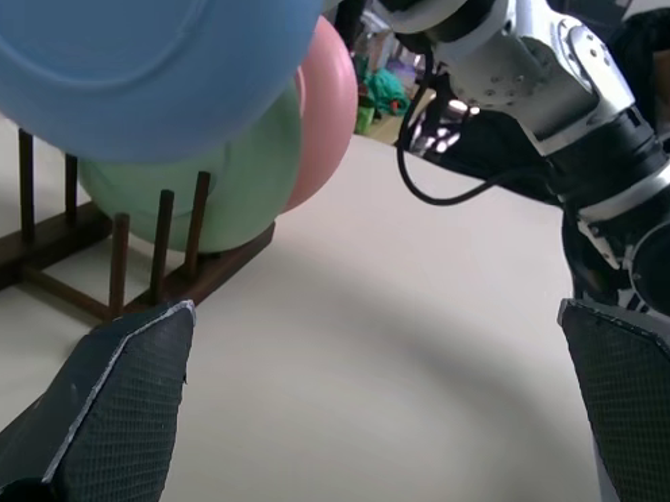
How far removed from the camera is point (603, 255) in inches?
12.69

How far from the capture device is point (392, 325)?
0.364m

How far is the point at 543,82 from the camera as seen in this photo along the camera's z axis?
286 mm

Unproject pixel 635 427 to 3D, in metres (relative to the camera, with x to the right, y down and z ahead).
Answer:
(0.044, 0.026, 0.076)

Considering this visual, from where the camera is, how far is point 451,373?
1.095 ft

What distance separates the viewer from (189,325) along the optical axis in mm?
100

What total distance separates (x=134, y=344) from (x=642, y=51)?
119.9cm

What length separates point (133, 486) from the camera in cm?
7.1

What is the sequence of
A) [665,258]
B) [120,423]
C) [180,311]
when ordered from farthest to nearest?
1. [665,258]
2. [180,311]
3. [120,423]

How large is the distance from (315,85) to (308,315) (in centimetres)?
14.5

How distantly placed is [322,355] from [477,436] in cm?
10.0

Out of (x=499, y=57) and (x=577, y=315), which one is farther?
(x=499, y=57)

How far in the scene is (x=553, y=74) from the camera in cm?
28.2

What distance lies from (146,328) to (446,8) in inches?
9.30

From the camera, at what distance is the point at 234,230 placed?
34.1 cm

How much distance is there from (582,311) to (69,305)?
290 millimetres

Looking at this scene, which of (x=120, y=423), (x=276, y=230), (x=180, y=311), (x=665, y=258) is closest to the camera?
(x=120, y=423)

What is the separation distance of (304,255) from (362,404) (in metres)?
0.151

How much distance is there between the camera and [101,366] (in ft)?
0.221

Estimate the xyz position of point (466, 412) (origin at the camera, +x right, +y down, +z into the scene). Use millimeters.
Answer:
(77, 94, 307)

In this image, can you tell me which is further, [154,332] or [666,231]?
[666,231]

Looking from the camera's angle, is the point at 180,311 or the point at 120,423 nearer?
the point at 120,423

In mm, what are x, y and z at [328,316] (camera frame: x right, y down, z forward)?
(-4, 44, 357)
